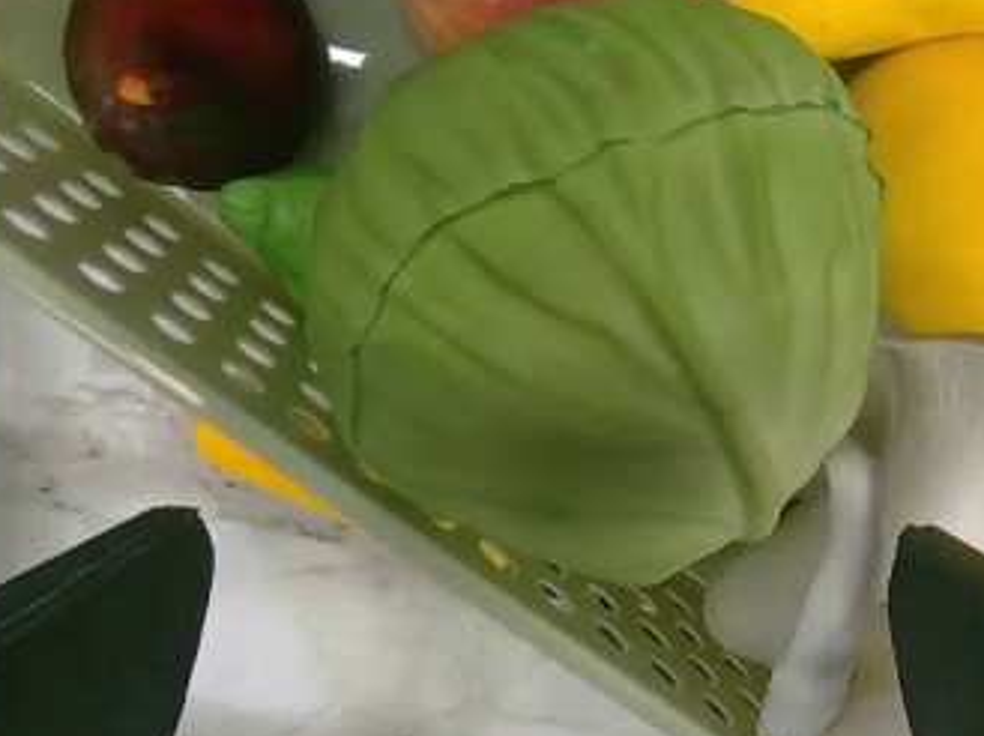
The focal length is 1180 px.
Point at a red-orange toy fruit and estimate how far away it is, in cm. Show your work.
Location: (192, 46)
Edges: (73, 97), (311, 18)
Size in pixels = sqrt((311 - 73)**2 + (97 - 18)**2) = 251 px
Real size ~ 4.8 cm
Distance from the camera = focal length * real size / size in pixels = 1180 * 4.8 / 251 = 22.6 cm
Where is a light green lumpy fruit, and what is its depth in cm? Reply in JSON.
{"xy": [596, 255], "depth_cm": 15.9}
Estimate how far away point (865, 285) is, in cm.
17.7
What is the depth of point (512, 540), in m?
0.19
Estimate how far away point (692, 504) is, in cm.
18.2
